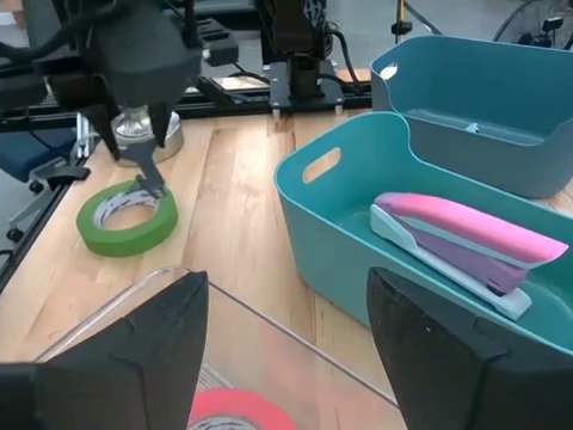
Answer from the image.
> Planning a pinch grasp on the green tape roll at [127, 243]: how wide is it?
4.5 inches.
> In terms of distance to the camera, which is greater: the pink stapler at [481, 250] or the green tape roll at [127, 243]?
The green tape roll.
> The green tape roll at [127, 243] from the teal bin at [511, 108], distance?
22.0 inches.
